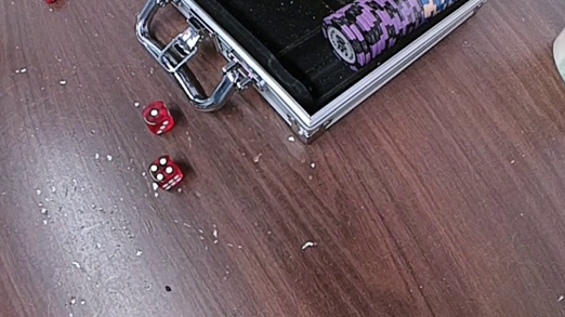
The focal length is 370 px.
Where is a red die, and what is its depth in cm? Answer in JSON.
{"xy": [157, 116], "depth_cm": 22.8}
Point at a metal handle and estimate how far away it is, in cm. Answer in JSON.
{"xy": [173, 56], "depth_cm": 23.9}
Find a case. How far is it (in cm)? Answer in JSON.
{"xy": [260, 2], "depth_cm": 25.1}
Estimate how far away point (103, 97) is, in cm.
25.2
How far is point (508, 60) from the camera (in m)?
0.225
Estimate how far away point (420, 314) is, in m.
0.195
